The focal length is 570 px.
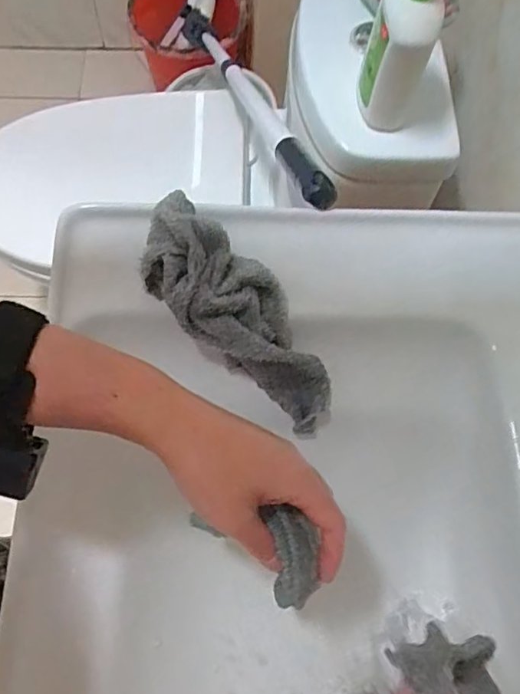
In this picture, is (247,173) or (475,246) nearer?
(475,246)

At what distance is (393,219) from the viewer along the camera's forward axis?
0.45m

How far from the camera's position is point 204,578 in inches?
17.82

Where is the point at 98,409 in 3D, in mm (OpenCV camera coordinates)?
(-76, 29, 268)

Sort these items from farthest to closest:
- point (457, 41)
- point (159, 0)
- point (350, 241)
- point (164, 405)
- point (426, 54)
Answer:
point (159, 0) → point (457, 41) → point (426, 54) → point (350, 241) → point (164, 405)

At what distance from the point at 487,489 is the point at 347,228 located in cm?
23.0

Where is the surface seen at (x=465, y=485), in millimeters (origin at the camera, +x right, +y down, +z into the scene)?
(161, 109, 456)

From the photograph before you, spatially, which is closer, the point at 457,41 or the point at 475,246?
the point at 475,246

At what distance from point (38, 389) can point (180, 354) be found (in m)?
0.18

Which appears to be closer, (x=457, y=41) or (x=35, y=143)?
(x=457, y=41)

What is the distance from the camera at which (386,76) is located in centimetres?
54.9

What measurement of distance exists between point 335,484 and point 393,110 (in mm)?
381

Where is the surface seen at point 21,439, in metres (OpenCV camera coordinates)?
(-0.119, 0.046, 0.283)

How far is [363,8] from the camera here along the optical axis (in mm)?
690

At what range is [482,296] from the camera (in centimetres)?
44.6

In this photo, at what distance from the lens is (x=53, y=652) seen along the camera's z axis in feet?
1.23

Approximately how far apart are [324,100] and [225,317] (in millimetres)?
473

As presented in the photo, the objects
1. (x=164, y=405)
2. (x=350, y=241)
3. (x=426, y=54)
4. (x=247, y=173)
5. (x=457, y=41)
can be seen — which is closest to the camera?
(x=164, y=405)

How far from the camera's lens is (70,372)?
0.27 meters

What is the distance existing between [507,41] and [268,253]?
1.451 ft

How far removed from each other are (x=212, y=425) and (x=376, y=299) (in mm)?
206

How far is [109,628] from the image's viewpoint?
0.40 m

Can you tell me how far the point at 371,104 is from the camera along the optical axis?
1.906ft
